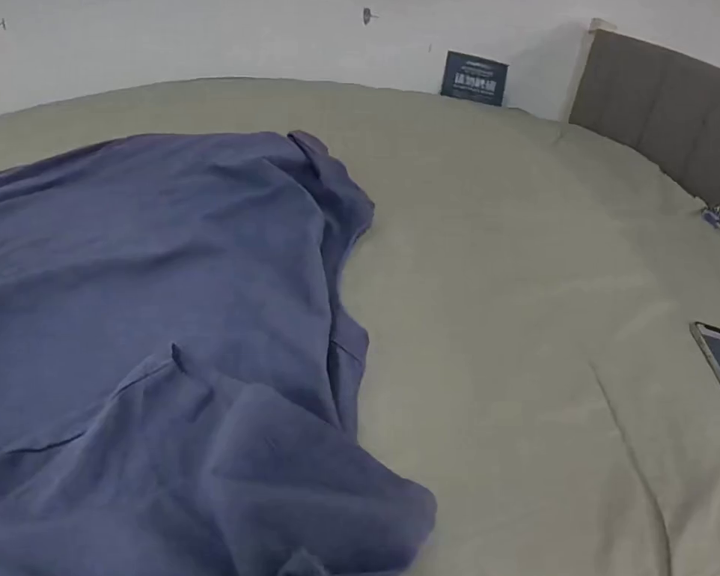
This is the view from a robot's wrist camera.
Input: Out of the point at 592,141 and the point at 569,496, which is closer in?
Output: The point at 569,496
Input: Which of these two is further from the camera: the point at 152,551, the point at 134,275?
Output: The point at 134,275
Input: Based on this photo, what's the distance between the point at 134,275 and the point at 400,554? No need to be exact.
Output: Approx. 0.23 m
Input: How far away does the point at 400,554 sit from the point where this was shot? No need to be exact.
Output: Approx. 0.14 m
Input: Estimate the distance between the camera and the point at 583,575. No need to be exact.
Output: Approx. 0.15 m
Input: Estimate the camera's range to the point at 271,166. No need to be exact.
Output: Approx. 0.33 m
